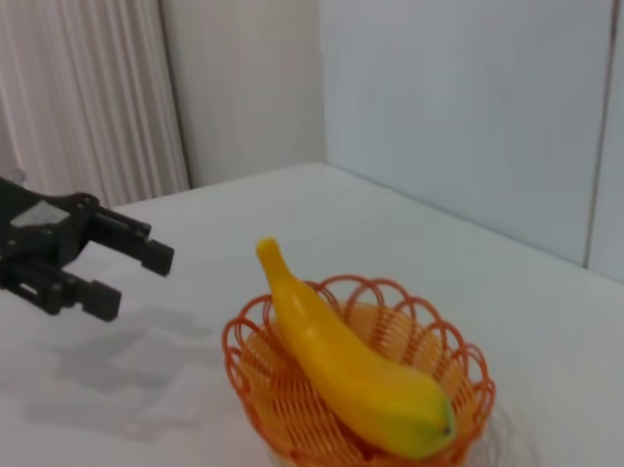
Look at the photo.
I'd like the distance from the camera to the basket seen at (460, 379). approx. 33.8 cm
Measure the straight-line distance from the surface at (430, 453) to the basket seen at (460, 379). approx. 6.9 cm
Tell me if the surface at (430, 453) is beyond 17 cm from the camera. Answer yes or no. yes
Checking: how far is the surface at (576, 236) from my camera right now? approx. 52.5 cm
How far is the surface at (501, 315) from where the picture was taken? approx. 46.3 cm
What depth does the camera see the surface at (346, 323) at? approx. 41.3 cm
